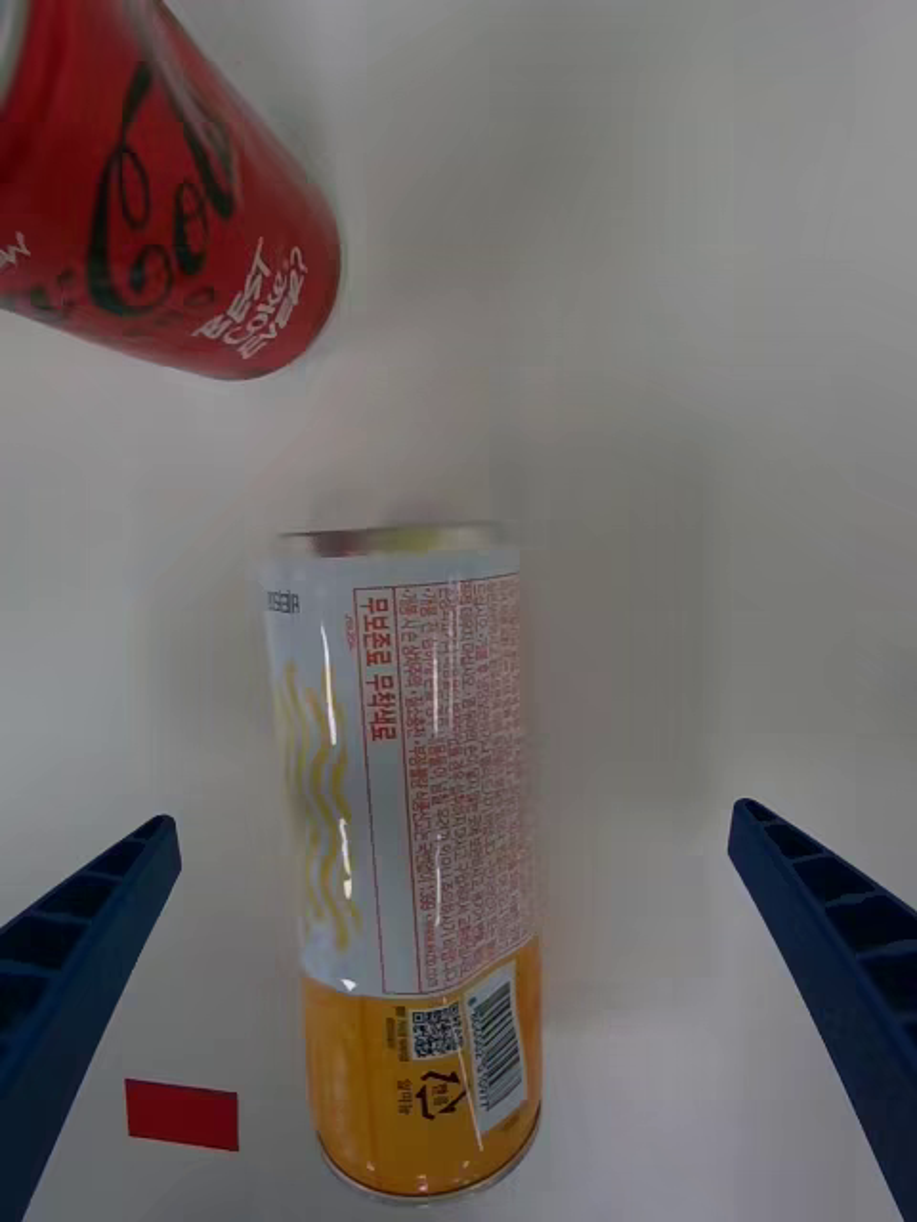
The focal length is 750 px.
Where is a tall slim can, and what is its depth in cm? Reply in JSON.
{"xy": [411, 858], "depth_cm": 13.7}
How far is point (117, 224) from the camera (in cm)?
10.2
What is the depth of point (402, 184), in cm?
17.1
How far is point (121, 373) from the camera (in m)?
0.189
